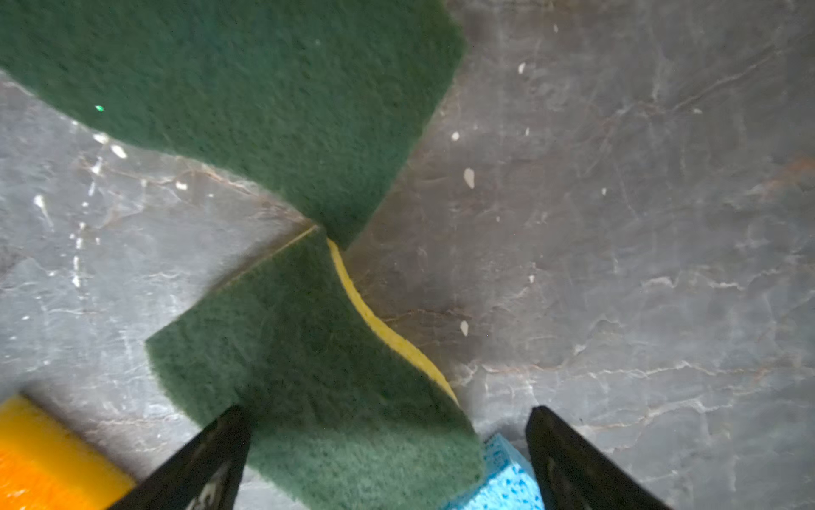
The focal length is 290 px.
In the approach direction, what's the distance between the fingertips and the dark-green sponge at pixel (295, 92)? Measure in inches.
0.9 inches
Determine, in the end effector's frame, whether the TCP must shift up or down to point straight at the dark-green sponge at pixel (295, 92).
up
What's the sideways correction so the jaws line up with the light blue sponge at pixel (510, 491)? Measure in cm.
5.2 centimetres right
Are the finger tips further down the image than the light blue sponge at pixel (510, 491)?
no
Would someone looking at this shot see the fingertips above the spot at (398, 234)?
no
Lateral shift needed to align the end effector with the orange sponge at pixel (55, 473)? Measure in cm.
12.0 centimetres left
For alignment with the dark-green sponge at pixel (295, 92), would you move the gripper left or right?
left
